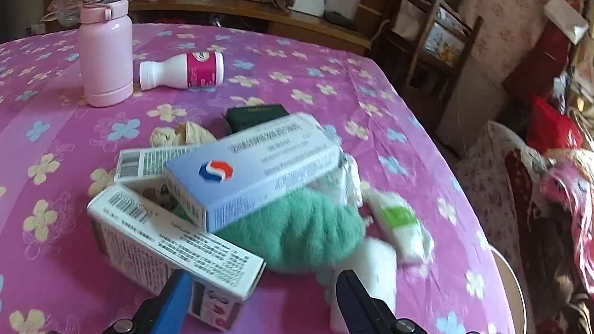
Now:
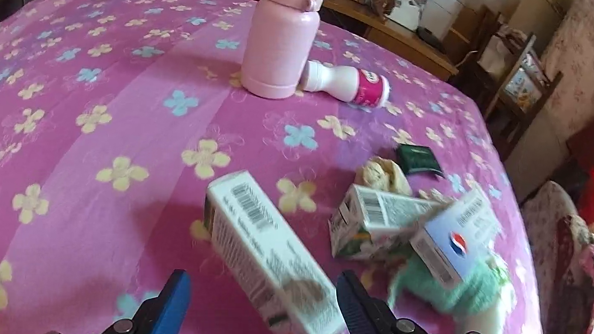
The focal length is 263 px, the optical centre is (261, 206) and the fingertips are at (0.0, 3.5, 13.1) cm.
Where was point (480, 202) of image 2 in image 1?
[296, 126]
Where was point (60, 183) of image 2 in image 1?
out of view
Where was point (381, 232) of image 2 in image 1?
[142, 186]
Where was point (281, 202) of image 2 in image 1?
[91, 188]
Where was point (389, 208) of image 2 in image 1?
[150, 159]
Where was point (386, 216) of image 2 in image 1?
[143, 167]
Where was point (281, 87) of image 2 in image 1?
[110, 93]
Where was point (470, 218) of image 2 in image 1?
[261, 143]
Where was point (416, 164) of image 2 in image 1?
[249, 121]
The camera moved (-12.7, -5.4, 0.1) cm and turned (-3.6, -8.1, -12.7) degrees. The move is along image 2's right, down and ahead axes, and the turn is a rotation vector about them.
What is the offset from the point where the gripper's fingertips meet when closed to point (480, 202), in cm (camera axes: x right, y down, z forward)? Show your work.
Match in image 1: (296, 126)
Lens distortion: too large to triangulate
Estimated depth ≈ 16.8 cm
Right of the camera ≈ 18.9 cm
Down from the camera ≈ -0.4 cm
Offset = (right, down, depth) - fingertips = (18.9, -0.4, 16.8) - (0.0, 3.5, 13.1) = (18.9, -3.9, 3.7) cm
Is that point where the fingertips would close? no
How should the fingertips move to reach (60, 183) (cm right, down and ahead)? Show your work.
Match in image 1: out of view, so can't triangulate
Estimated depth ≈ 17.1 cm
Right of the camera ≈ -16.8 cm
Down from the camera ≈ -1.9 cm
Offset = (right, down, depth) - fingertips = (-16.8, -1.9, 17.1) - (0.0, 3.5, 13.1) = (-16.8, -5.4, 4.0) cm
Is that point where the fingertips would close? no
